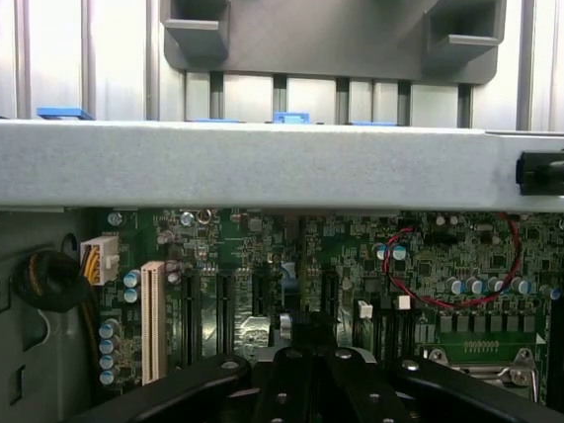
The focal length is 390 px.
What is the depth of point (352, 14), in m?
0.240
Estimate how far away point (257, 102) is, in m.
0.246
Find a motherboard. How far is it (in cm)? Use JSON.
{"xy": [240, 268], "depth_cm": 23.0}
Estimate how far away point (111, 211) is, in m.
0.225
